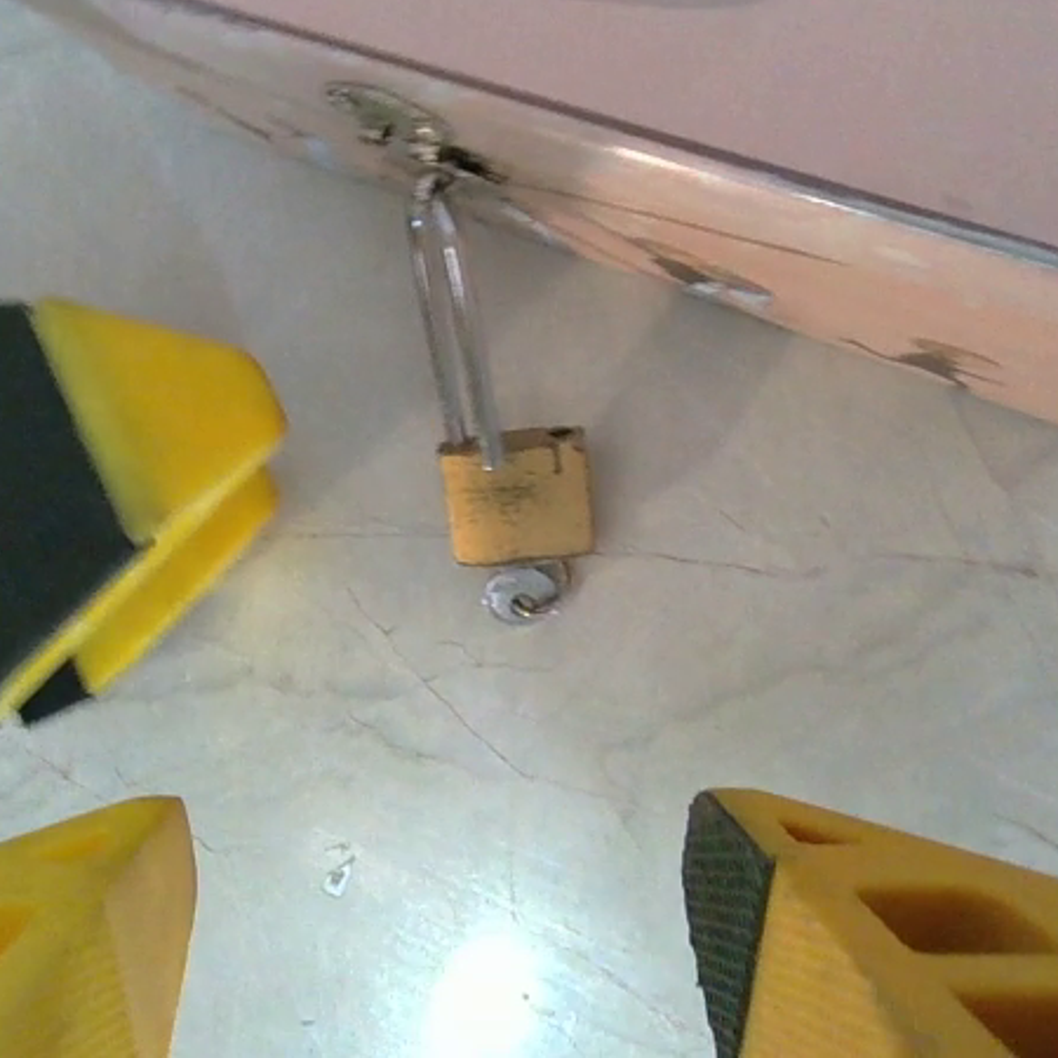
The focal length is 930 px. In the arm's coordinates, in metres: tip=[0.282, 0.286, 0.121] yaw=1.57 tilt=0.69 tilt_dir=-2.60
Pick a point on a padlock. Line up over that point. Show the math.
Padlock: at (516, 483)
Spot straight below the gripper: (644, 722)
Error right in the image ≈ -0.020 m
Error up in the image ≈ 0.049 m
Image right, in the arm's axes = (cos(yaw), sin(yaw)) = (cos(1.57), sin(1.57)) = (0.001, 1.000)
Image up, in the arm's axes = (-sin(yaw), cos(yaw)) = (-1.000, 0.001)
Move = error right * image right + error up * image up = -0.020 * (0.001, 1.000) + 0.049 * (-1.000, 0.001) = (-0.049, -0.020) m
Target = tip + move = (0.282, 0.286) + (-0.049, -0.020) = (0.233, 0.266) m
Distance to move = sqrt((-0.049)^2 + (-0.020)^2) = 0.053 m
Lined up before the move (within 0.02 m)? 0.053 >= 0.02, so no
